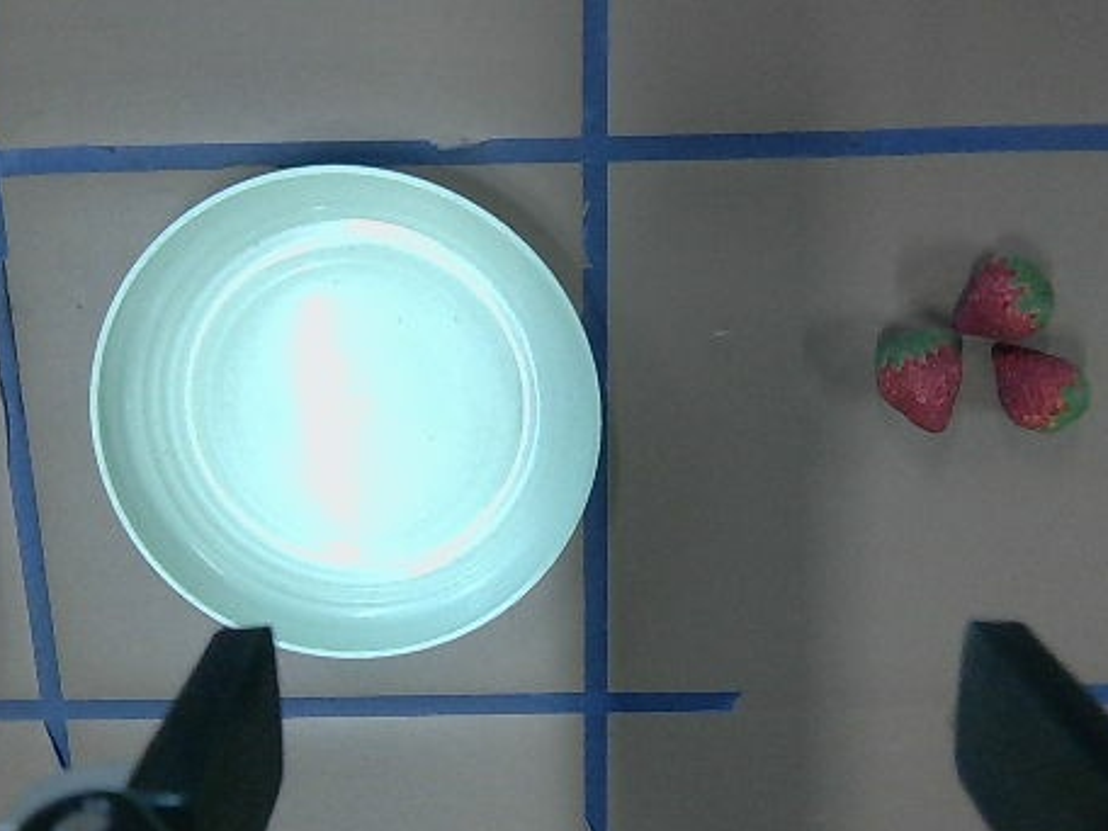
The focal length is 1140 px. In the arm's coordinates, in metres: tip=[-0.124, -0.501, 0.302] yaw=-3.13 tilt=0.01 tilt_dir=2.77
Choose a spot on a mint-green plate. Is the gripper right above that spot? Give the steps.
Mint-green plate: at (346, 409)
Spot straight below the gripper: (574, 329)
Offset right in the image ≈ -0.092 m
Offset up in the image ≈ -0.034 m
Image right, in the arm's axes = (cos(yaw), sin(yaw)) = (cos(-3.13), sin(-3.13)) = (-1.000, -0.012)
Image up, in the arm's axes = (-sin(yaw), cos(yaw)) = (0.012, -1.000)
Move = offset right × image right + offset up × image up = -0.092 × (-1.000, -0.012) + (-0.034) × (0.012, -1.000) = (0.092, 0.035) m
Target = tip + move = (-0.124, -0.501) + (0.092, 0.035) = (-0.032, -0.466) m
Distance to move = √(0.092² + 0.035²) = 0.098 m
Lined up (within 0.02 m)? 0.098 ≥ 0.02, so no
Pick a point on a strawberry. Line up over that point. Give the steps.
Strawberry: at (917, 360)
Spot straight below the gripper: (574, 329)
Offset right in the image ≈ 0.131 m
Offset up in the image ≈ -0.015 m
Image right, in the arm's axes = (cos(yaw), sin(yaw)) = (cos(-3.13), sin(-3.13)) = (-1.000, -0.012)
Image up, in the arm's axes = (-sin(yaw), cos(yaw)) = (0.012, -1.000)
Move = offset right × image right + offset up × image up = 0.131 × (-1.000, -0.012) + (-0.015) × (0.012, -1.000) = (-0.131, 0.013) m
Target = tip + move = (-0.124, -0.501) + (-0.131, 0.013) = (-0.255, -0.488) m
Distance to move = √((-0.131)² + 0.013²) = 0.132 m
Lined up to begin with (within 0.02 m)? 0.132 ≥ 0.02, so no
